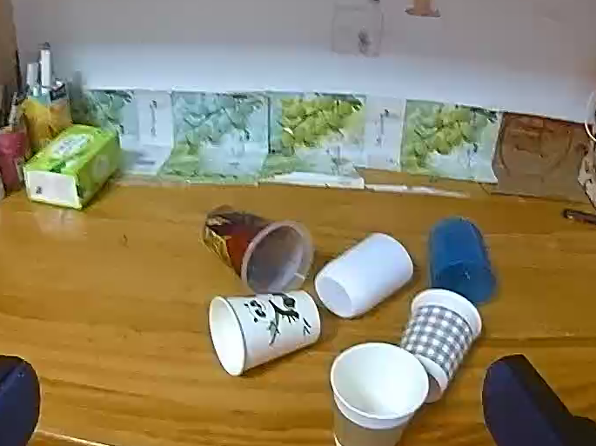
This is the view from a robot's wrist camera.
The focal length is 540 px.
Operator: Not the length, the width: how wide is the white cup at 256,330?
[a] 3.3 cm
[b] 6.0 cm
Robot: [b] 6.0 cm
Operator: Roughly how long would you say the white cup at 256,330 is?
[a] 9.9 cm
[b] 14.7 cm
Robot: [a] 9.9 cm
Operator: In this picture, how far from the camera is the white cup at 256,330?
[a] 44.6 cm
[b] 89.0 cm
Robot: [a] 44.6 cm
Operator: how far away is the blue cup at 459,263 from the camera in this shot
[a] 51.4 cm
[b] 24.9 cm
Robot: [a] 51.4 cm
